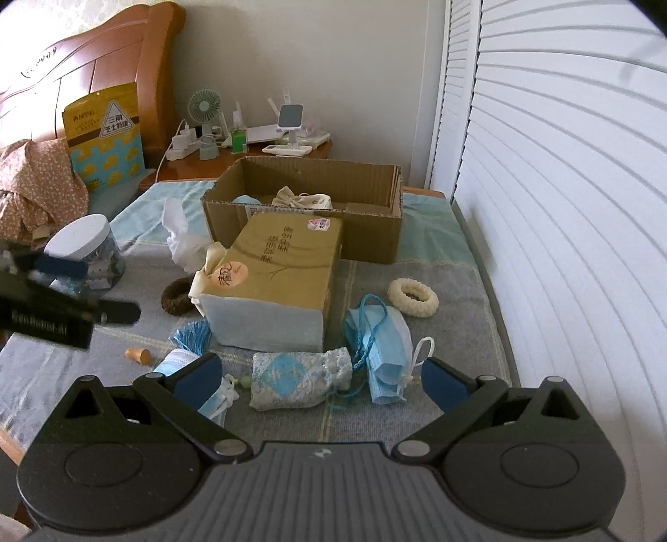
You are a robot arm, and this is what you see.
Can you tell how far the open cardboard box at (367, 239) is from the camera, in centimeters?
32.0 centimeters

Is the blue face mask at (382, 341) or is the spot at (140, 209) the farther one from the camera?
the spot at (140, 209)

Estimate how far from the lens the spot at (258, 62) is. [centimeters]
80.2 centimeters

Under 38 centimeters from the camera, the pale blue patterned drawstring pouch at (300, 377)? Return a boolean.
true

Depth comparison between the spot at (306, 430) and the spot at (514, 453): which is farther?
the spot at (306, 430)

